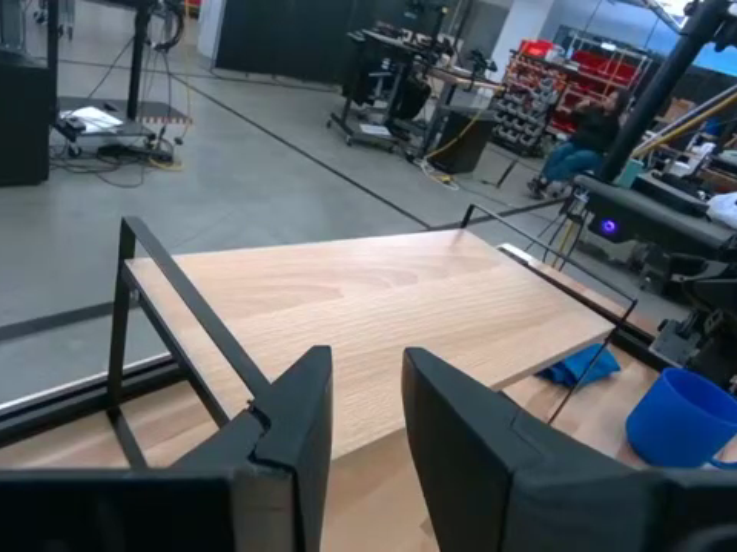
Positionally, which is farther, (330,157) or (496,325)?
(330,157)

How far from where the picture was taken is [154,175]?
2467mm

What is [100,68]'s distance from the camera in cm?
348.2

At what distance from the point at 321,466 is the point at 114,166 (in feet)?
9.02

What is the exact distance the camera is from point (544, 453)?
2.50 inches

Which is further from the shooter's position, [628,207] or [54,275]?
[54,275]

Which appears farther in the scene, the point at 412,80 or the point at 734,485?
the point at 412,80

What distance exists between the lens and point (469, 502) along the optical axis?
0.07 m

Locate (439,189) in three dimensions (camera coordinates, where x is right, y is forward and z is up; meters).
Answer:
(0.497, 3.603, 0.616)

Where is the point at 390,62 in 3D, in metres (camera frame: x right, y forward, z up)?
(0.162, 3.852, 1.644)

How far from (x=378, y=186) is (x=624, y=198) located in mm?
2253

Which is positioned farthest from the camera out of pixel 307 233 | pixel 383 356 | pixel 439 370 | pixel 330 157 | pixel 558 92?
pixel 558 92

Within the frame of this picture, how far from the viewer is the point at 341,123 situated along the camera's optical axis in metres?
3.97

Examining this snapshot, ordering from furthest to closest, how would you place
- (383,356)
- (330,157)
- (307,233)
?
(330,157) → (307,233) → (383,356)

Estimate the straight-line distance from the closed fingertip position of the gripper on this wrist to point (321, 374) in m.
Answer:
0.02

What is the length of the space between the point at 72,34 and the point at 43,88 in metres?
2.36

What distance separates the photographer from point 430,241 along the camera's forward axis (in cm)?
53.1

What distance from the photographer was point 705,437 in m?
0.54

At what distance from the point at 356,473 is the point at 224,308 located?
203 mm

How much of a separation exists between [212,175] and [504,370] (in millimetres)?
2563

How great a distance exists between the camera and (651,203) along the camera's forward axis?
1098mm

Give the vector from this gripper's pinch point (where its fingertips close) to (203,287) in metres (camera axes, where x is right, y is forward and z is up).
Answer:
(-0.121, 0.245, 0.012)

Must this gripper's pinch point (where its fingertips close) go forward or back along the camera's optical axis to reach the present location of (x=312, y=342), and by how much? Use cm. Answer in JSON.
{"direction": "forward", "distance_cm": 23.3}

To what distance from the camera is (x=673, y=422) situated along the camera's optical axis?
1.805ft

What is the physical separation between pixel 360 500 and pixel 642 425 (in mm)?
353

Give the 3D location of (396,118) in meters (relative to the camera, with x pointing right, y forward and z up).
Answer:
(0.222, 4.104, 1.284)

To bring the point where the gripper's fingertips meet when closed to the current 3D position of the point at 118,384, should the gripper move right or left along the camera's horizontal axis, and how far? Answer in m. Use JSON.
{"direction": "left", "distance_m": 0.217}
